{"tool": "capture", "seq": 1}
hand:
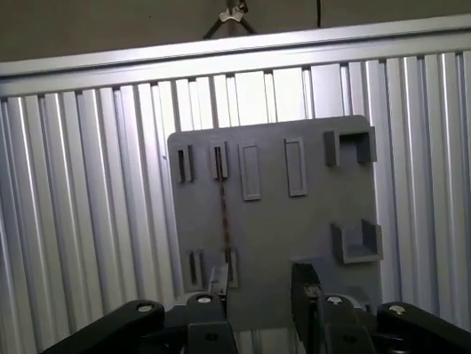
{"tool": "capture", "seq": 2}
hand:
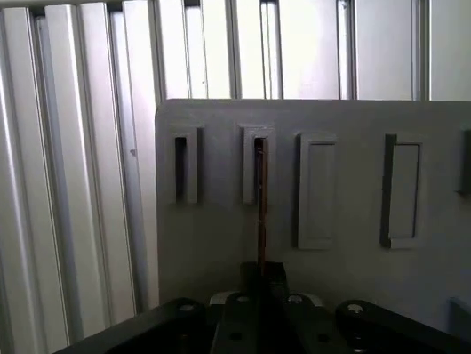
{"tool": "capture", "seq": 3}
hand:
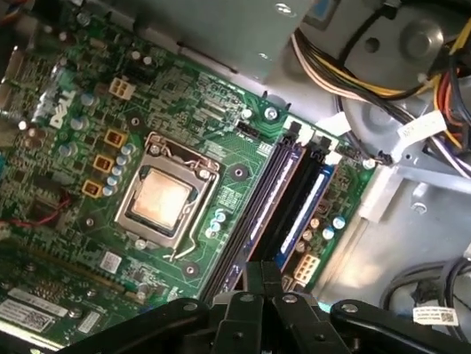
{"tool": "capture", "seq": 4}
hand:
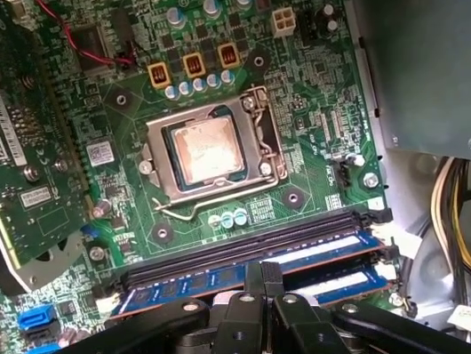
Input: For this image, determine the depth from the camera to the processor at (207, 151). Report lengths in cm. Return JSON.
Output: {"value_cm": 18.5}
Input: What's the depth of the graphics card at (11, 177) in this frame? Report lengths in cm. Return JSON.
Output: {"value_cm": 13.0}
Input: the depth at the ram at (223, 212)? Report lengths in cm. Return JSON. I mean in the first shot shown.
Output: {"value_cm": 36.3}
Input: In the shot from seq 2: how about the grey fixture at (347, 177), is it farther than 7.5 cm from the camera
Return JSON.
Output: {"value": true}
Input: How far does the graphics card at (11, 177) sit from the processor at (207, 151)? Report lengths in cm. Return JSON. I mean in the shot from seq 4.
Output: {"value_cm": 8.9}
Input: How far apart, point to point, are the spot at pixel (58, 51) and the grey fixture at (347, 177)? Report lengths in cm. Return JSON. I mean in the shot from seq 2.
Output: {"value_cm": 16.3}
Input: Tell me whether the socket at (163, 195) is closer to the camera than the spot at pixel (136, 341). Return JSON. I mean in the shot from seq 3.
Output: {"value": false}
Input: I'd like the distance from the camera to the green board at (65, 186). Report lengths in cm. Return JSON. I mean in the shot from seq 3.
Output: {"value_cm": 23.2}
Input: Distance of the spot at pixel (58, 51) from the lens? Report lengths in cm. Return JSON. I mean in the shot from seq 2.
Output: {"value_cm": 18.0}
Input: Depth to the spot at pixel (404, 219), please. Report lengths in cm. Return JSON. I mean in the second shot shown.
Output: {"value_cm": 17.8}
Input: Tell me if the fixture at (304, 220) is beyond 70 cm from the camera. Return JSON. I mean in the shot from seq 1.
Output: {"value": false}
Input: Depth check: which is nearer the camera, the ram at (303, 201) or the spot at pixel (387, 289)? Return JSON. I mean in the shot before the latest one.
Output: {"value": "ram at (303, 201)"}
